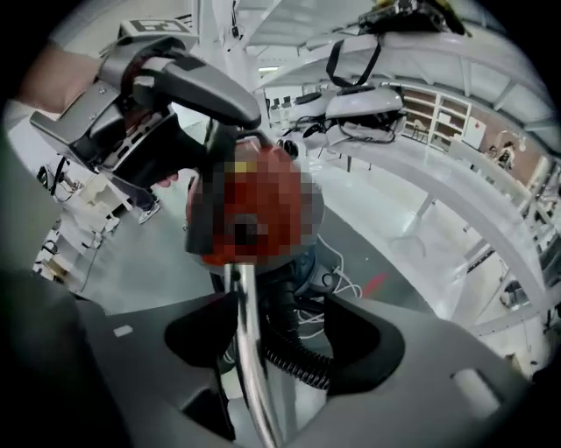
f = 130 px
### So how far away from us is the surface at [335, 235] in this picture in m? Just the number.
0.577

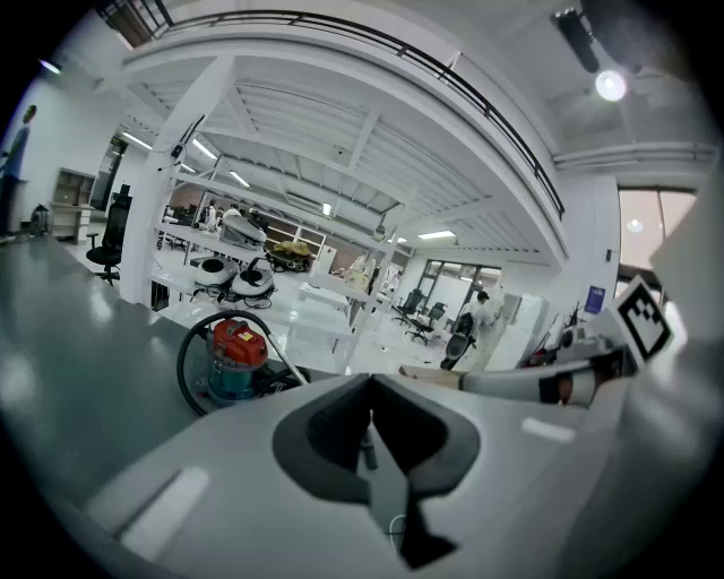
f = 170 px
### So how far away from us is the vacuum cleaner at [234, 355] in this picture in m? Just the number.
0.643

